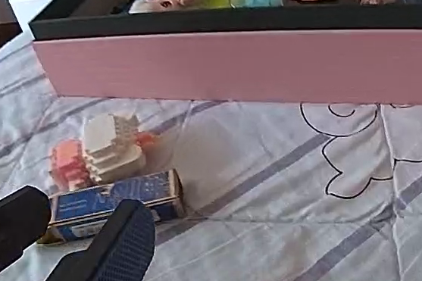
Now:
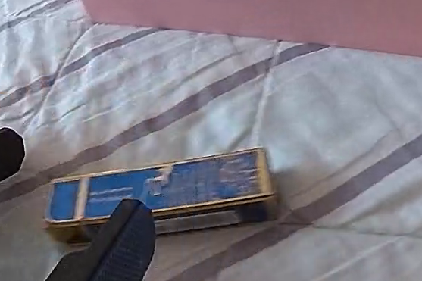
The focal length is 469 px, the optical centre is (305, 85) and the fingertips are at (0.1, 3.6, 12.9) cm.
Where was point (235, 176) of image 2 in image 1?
[153, 187]
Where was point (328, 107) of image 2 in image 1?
[223, 141]
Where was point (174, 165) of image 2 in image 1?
[114, 184]
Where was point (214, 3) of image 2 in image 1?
[145, 76]
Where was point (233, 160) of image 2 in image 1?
[153, 177]
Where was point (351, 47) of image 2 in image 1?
[243, 100]
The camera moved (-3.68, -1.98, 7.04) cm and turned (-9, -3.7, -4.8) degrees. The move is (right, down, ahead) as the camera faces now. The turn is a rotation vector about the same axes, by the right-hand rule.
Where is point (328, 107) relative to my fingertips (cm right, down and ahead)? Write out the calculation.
In image 1: (223, 141)
Lens distortion: small
Corrected for the turn = (223, 141) rotated by (9, 3.7, 4.8) degrees = (253, 61)
Shift in x = 253 - 328 = -75 px
Pixels from centre = 253 - 305 = -52 px
Depth = (focal length * move right - pixels from centre * move ahead) / shift = (469 * (-3.68) - (-52) * 7.04) / (-75) = (-1725.92 - (-366.08)) / (-75) = -1359.84 / (-75) = 18.1 cm
Right of the camera = (x - centre x) * depth / focal length = (328 - 305) * 18.1 / 469 = 0.9 cm
Down from the camera = (y - centre y) * depth / focal length = (107 - 85) * 18.1 / 469 = 0.8 cm
From the fingertips = (right, down, depth) - fingertips = (0.9, 0.8, 18.1) - (0.1, 3.6, 12.9) = (0.8, -2.8, 5.2) cm
Would closing now pinch that exact spot? no
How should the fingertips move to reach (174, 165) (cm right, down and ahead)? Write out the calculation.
In image 1: (114, 184)
Lens distortion: too large to triangulate
Depth by eye ~ 14.9 cm
Right of the camera ~ -4.3 cm
Down from the camera ~ 2.6 cm
From the fingertips = (right, down, depth) - fingertips = (-4.3, 2.6, 14.9) - (0.1, 3.6, 12.9) = (-4.4, -1.0, 2.0) cm
Would closing now pinch that exact spot? no
